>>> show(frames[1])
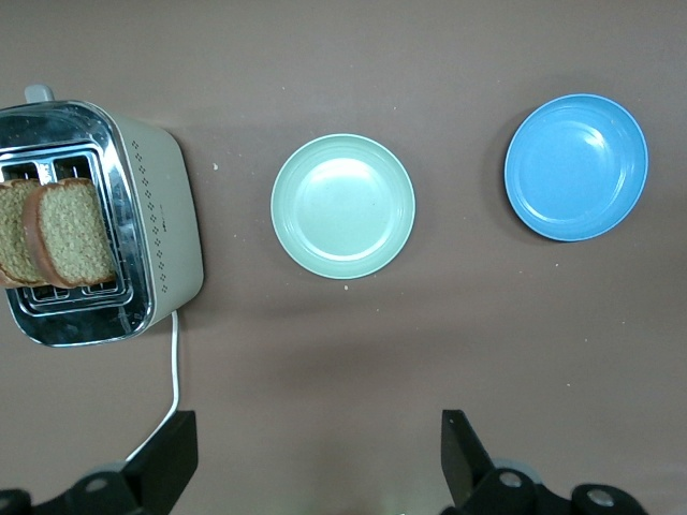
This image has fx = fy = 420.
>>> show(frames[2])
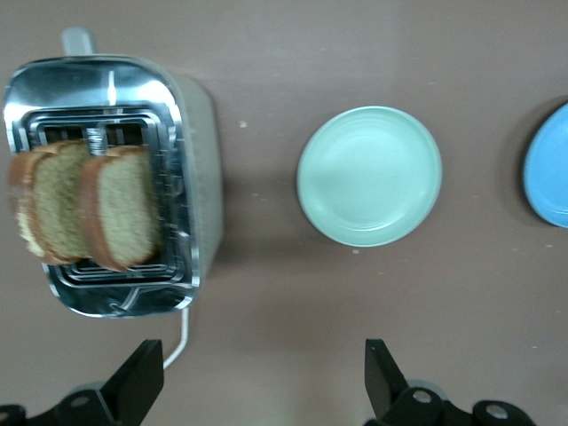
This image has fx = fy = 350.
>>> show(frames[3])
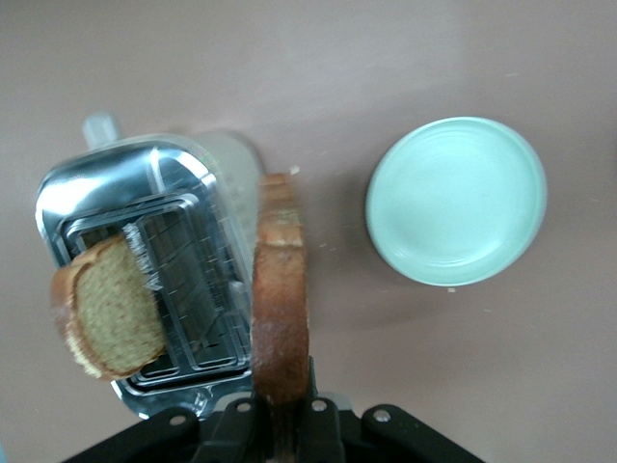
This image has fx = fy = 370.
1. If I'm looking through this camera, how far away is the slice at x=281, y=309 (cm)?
The depth of the slice at x=281, y=309 is 11.6 cm.
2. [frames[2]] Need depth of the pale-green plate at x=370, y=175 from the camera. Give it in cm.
The distance from the camera to the pale-green plate at x=370, y=175 is 49.7 cm.
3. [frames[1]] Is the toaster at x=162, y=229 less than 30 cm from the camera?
No
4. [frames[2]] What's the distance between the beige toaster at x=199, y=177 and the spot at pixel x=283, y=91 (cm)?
From the beige toaster at x=199, y=177 to the spot at pixel x=283, y=91 it is 19.5 cm.
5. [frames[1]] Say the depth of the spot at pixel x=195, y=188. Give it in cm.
In camera coordinates, the spot at pixel x=195, y=188 has a depth of 59.2 cm.
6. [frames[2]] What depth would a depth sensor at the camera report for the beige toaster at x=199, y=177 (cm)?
From where the picture was taken, the beige toaster at x=199, y=177 is about 34.7 cm away.
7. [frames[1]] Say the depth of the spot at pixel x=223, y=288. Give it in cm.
The picture puts the spot at pixel x=223, y=288 at a depth of 61.7 cm.
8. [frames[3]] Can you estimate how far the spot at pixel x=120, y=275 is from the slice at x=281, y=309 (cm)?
The spot at pixel x=120, y=275 lies at a distance from the slice at x=281, y=309 of about 23.4 cm.
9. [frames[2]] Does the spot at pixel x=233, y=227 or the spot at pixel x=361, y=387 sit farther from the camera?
Between the spot at pixel x=233, y=227 and the spot at pixel x=361, y=387, the more distant from the lens is the spot at pixel x=361, y=387.
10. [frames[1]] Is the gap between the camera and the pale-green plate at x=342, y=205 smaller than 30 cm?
No
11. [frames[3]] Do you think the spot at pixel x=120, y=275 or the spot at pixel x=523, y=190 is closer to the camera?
Between the spot at pixel x=120, y=275 and the spot at pixel x=523, y=190, the one more in the foreground is the spot at pixel x=120, y=275.
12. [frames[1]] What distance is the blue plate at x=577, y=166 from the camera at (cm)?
The blue plate at x=577, y=166 sits 57.9 cm from the camera.
